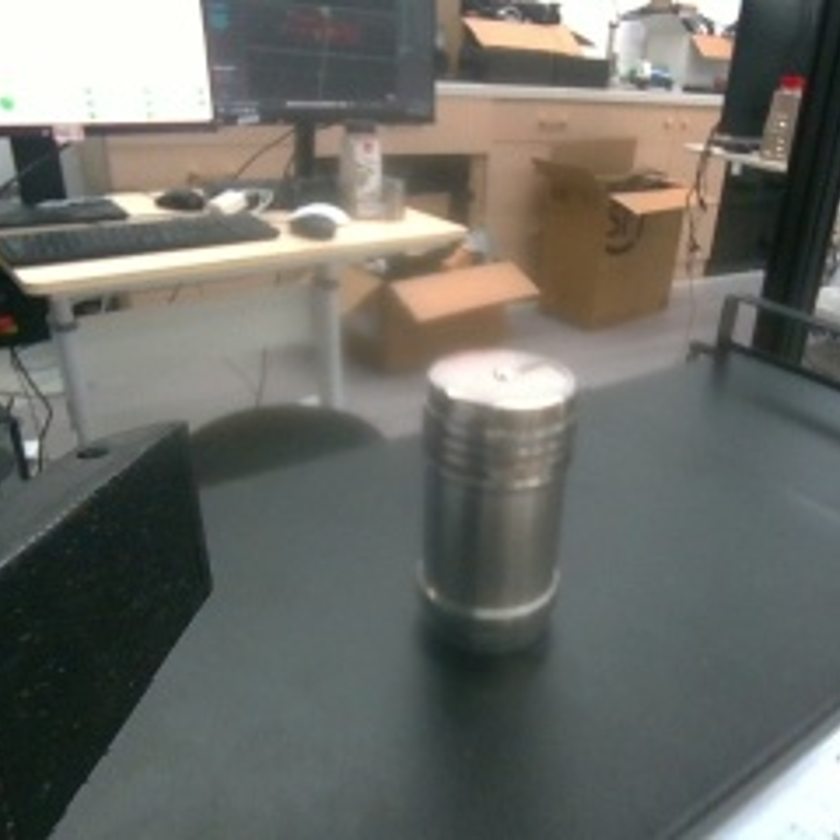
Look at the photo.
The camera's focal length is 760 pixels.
The span of the steel canister from edge to edge is 3.7 cm.
From where the picture was taken, the steel canister is about 19.6 cm away.
The span of the steel canister along its longest direction is 8.5 cm.
